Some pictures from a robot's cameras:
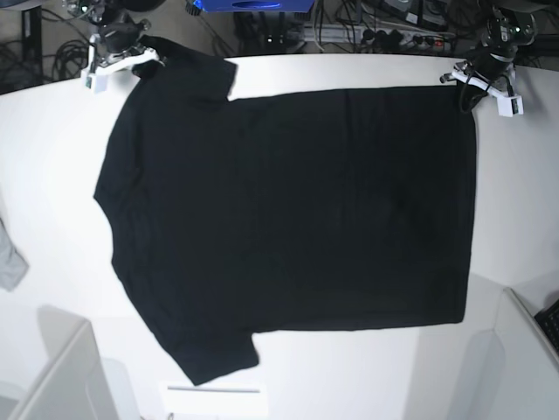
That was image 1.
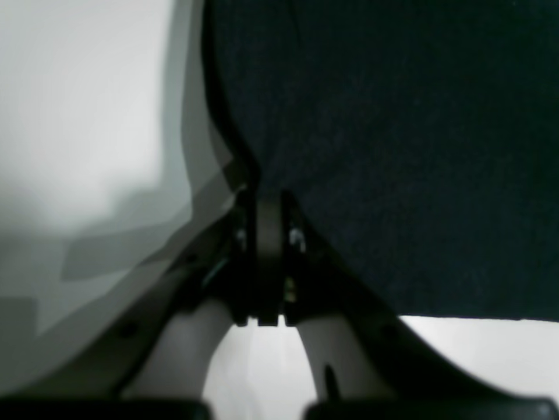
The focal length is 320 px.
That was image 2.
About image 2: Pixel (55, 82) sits 10.7 cm from the camera.
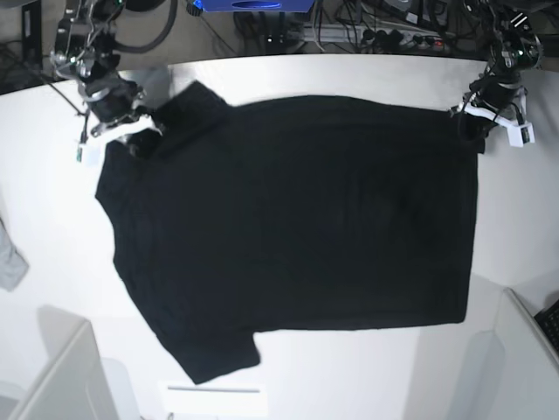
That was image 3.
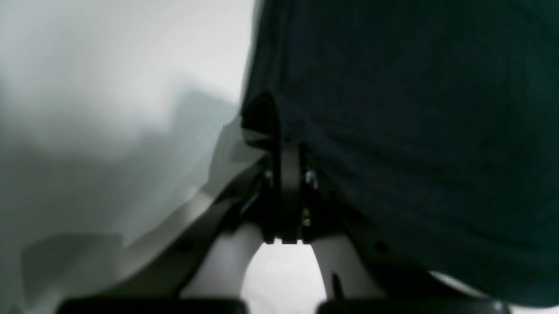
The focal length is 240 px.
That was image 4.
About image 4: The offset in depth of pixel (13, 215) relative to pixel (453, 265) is -3.0 cm.
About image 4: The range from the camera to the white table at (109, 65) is 13.9 cm.
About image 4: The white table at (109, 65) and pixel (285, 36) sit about 10.5 cm from each other.
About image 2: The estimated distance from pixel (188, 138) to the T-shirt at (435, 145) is 10.7 cm.
